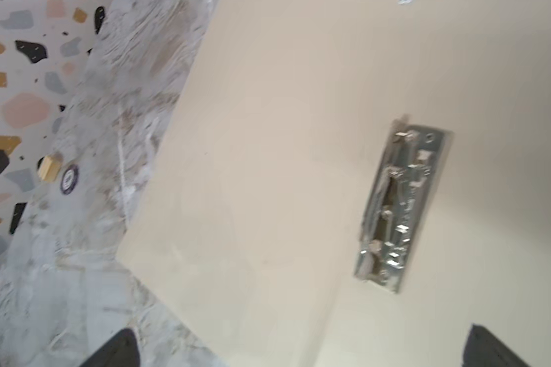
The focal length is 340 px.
[request] With 10 cm more along my pointing direction, would I still be short of the metal clip at (413,147)? Answer yes or no.
[reply] Yes.
[request] How far sideways must you move the gripper to be aligned with the metal clip at (413,147) in cm?
[reply] 7.6 cm to the right.
